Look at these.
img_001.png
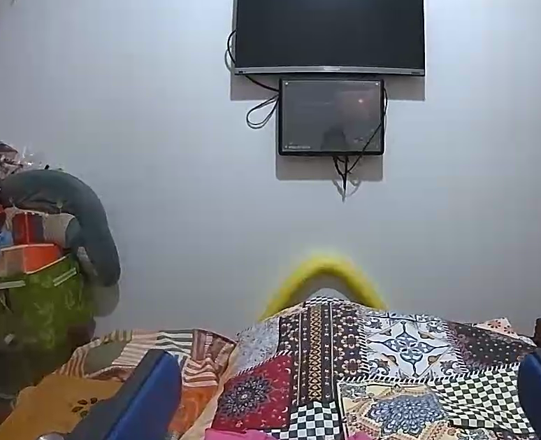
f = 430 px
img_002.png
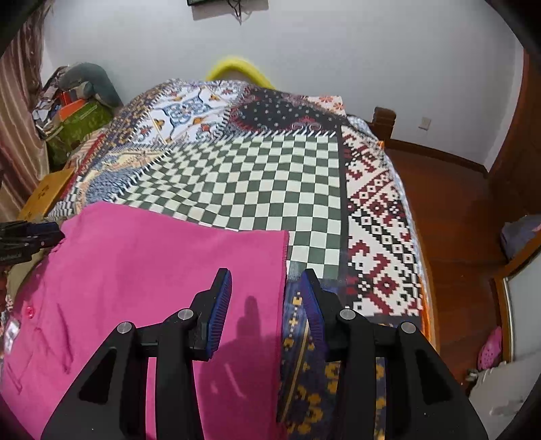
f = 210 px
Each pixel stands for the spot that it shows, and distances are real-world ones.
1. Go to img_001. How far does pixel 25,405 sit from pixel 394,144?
The distance is about 1.51 m.
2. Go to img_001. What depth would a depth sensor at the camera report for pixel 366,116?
Looks like 1.55 m.
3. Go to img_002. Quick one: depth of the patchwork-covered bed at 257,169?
About 0.25 m from the camera.
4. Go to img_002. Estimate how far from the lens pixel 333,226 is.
About 0.19 m.
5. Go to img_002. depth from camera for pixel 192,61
I'd estimate 0.90 m.
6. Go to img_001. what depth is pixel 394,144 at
Maybe 1.63 m.
